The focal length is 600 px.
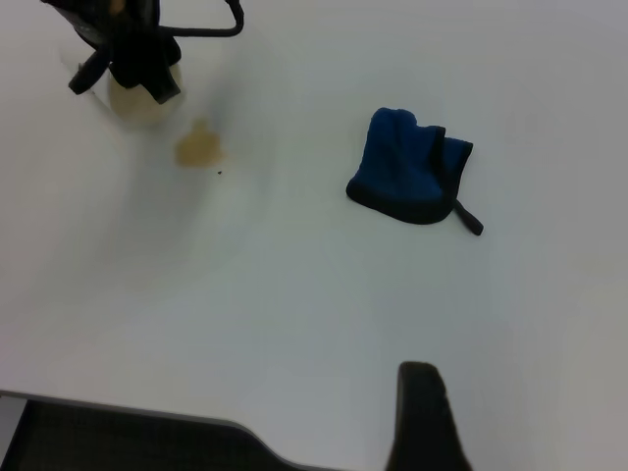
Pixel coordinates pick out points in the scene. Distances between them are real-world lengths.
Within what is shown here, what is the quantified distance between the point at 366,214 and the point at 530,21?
34.2cm

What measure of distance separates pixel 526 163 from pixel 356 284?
8.61 inches

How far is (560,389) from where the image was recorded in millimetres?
475

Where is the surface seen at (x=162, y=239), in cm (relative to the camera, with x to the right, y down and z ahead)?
(-13.7, -0.1, 56.1)

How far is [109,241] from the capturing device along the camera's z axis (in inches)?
22.11

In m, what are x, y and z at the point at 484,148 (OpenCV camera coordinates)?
(0.178, -0.093, 0.608)

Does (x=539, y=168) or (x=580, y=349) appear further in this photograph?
(x=539, y=168)

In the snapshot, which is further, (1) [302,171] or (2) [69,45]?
(2) [69,45]

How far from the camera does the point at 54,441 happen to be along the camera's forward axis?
130.0 centimetres

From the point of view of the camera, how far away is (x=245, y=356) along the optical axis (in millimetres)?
497

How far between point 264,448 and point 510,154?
36.8 centimetres

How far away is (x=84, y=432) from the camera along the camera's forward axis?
130.6cm

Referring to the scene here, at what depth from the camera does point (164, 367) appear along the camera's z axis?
1.622 ft

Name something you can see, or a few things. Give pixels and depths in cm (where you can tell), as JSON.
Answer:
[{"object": "dark strip", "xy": [117, 437]}, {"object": "stain", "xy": [198, 147], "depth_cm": 62.1}, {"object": "rag", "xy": [408, 177], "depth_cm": 57.0}]

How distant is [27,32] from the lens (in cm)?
72.5

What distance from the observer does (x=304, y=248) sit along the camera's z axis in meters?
0.551

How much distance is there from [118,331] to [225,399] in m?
0.113

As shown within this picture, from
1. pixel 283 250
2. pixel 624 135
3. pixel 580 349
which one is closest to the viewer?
pixel 580 349
